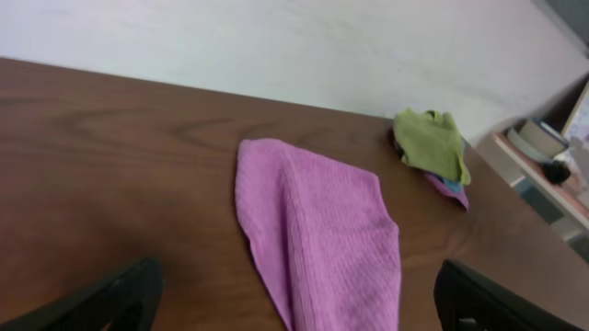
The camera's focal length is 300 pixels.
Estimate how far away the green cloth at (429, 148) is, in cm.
57.9
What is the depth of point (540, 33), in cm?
80.2
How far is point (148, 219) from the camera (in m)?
0.282
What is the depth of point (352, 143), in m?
0.573
